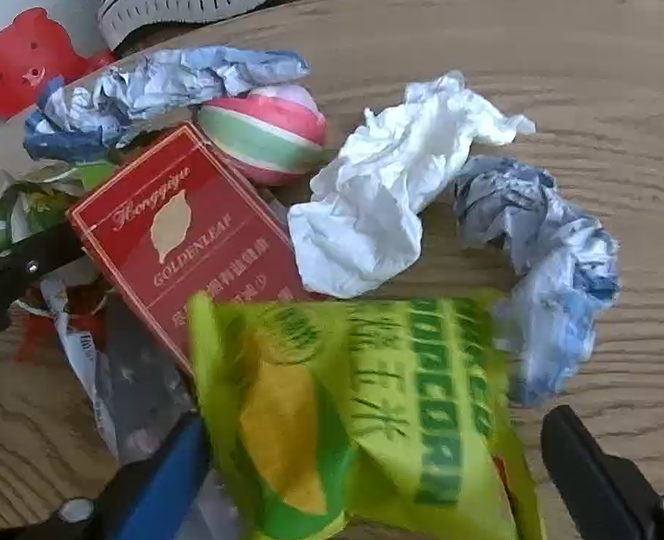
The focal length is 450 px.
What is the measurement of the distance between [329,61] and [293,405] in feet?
0.801

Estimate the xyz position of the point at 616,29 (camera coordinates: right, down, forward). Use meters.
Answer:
(0.179, -0.161, 0.220)

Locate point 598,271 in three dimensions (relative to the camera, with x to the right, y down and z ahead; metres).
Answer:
(0.072, 0.000, 0.107)

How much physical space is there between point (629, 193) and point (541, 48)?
0.407ft

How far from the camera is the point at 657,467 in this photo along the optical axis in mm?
96

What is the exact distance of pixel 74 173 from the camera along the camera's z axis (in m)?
0.171

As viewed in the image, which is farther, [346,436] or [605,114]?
[605,114]

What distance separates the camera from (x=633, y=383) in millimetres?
112

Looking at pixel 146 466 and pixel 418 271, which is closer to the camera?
pixel 146 466

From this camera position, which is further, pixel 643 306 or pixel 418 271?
pixel 418 271

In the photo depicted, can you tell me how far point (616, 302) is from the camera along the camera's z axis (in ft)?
0.423

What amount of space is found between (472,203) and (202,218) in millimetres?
88

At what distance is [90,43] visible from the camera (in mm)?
1347

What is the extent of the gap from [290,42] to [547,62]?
18.8 centimetres

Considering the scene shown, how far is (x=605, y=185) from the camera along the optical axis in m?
0.156

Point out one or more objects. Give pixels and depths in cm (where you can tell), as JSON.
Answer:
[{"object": "red box", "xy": [184, 248], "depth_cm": 14.0}, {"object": "striped ball", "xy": [265, 129], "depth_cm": 17.3}, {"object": "green snack bag", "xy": [367, 424], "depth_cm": 8.8}, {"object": "red bear-shaped stool", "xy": [14, 62]}]

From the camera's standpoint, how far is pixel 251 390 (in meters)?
0.097

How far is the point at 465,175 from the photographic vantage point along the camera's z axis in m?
0.150
